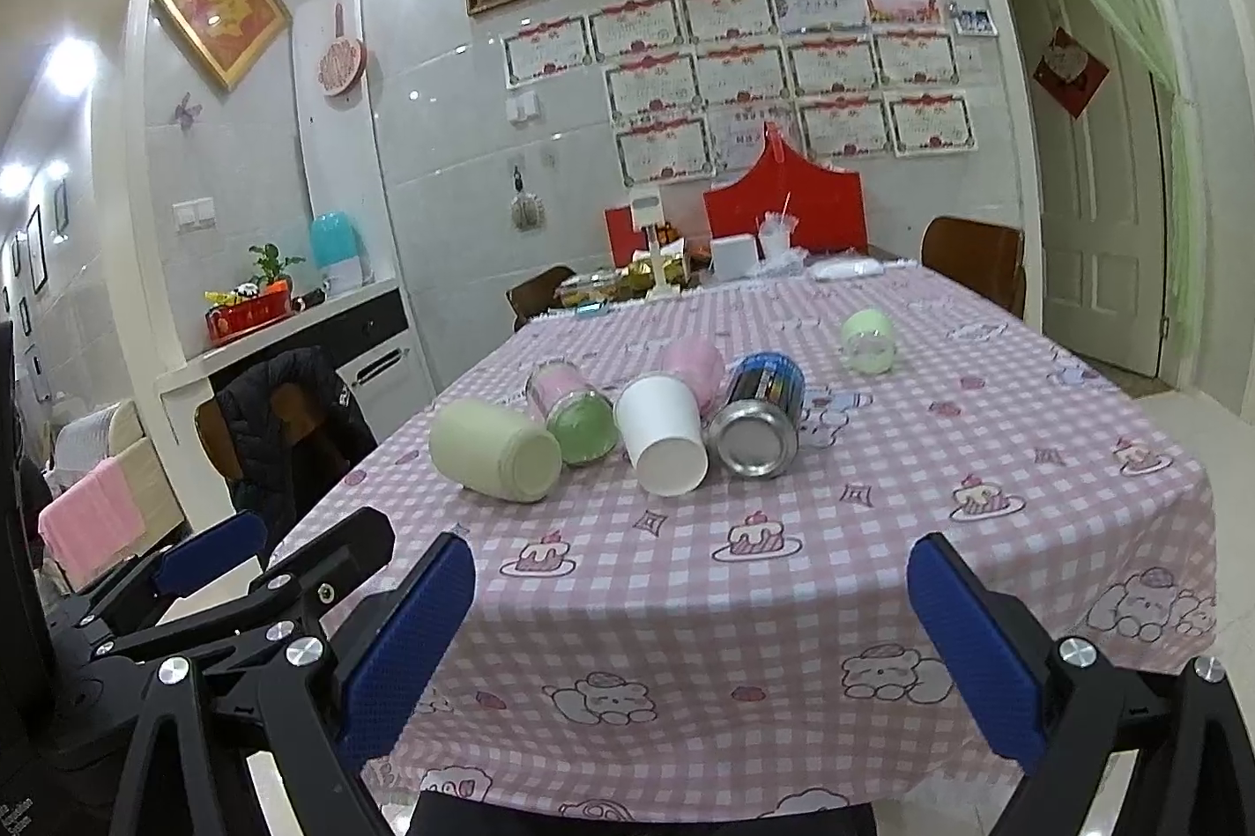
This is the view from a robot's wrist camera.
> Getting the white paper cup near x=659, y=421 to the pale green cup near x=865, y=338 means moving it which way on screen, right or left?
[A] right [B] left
[A] right
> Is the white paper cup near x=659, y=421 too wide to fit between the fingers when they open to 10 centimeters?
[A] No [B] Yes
[A] No
